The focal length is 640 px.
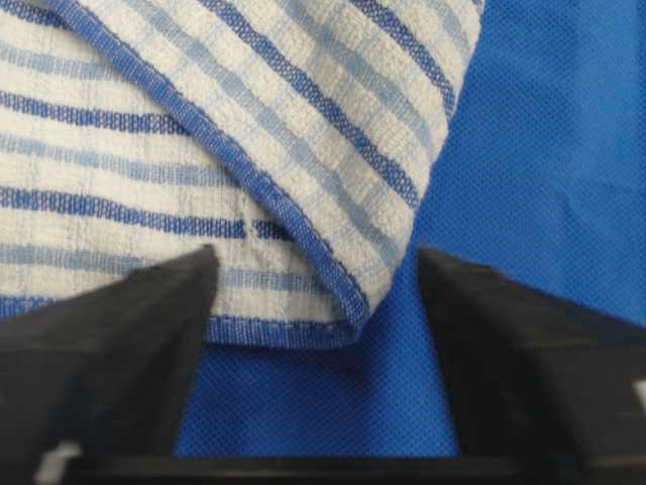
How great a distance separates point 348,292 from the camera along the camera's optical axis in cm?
15.1

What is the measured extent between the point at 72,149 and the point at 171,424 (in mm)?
77

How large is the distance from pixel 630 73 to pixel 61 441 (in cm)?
19.5

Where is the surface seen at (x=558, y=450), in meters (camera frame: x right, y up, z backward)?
(0.033, -0.029, -0.087)

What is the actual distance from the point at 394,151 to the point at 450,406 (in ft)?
0.194

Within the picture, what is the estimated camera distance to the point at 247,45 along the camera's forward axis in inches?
6.51

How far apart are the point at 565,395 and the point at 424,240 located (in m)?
0.105

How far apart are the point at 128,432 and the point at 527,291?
0.077m

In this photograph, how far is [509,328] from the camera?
103mm

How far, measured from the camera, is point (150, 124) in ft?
0.551

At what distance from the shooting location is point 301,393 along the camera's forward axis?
0.175 metres

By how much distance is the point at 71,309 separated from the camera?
111 mm

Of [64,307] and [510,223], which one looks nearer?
[64,307]

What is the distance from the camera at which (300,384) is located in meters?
0.175

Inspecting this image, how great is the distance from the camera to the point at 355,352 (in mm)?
178

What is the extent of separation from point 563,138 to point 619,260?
1.59 inches

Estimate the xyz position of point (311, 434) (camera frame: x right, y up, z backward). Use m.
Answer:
(0.000, -0.053, -0.172)

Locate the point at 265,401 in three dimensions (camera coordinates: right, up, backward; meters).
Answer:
(-0.012, -0.044, -0.174)

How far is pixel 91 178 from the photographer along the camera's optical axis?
163 mm

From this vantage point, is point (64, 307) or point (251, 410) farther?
point (251, 410)
